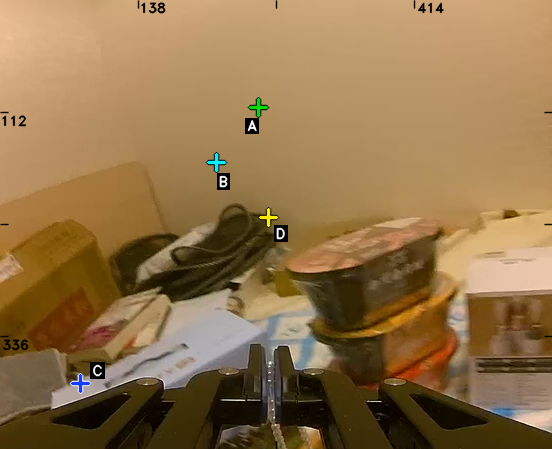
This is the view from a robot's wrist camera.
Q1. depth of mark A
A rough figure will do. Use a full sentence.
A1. The estimated depth of mark A from the camera is 4 ft.

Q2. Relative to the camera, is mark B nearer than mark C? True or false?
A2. False

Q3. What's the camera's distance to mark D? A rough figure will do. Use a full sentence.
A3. The camera sees mark D at a depth of 4 ft.

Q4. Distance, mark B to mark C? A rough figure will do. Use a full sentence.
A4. Mark B and mark C are 4 ft apart.

